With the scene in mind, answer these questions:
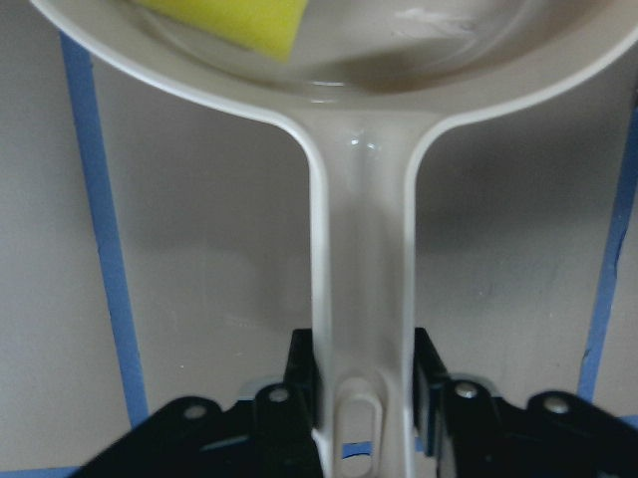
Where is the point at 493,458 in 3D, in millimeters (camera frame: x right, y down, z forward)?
(32, 42, 89)

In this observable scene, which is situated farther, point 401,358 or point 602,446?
point 401,358

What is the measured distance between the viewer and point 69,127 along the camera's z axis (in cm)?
18.8

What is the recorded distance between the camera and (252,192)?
20.4cm

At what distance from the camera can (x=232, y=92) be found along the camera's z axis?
15.0 cm

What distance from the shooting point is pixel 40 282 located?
20.7cm

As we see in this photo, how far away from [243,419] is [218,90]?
0.098m

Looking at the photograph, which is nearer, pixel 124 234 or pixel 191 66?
pixel 191 66

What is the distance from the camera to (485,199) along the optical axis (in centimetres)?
21.7

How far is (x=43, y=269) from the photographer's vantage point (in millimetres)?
205

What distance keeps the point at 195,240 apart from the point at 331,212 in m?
0.087

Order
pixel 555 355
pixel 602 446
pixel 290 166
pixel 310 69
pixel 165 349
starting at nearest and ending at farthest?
pixel 602 446
pixel 310 69
pixel 290 166
pixel 165 349
pixel 555 355

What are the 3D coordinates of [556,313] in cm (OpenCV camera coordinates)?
(11.9, 3.9, 24.2)

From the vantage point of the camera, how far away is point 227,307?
0.722 ft

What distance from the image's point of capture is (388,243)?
0.486ft

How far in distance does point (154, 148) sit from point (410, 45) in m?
0.111

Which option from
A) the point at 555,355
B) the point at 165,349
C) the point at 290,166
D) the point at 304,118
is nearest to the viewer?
the point at 304,118

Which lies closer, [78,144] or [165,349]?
[78,144]

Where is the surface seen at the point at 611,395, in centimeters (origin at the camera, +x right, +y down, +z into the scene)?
(16.2, 9.0, 26.4)

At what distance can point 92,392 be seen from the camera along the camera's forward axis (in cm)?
22.7

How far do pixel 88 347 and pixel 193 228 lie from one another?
7.8cm

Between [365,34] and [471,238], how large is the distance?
0.344 feet
